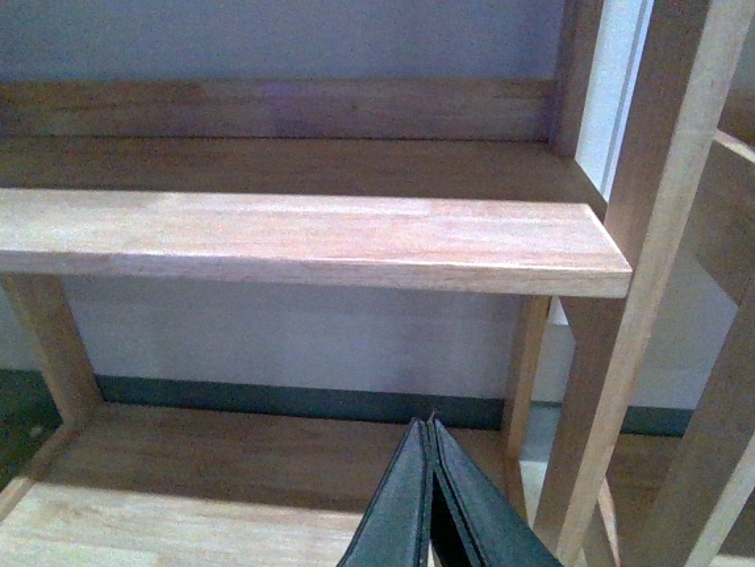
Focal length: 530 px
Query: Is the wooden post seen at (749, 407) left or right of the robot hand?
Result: Right
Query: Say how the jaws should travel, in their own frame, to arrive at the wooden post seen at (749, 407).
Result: Right 235 mm, then down 150 mm, then forward 193 mm
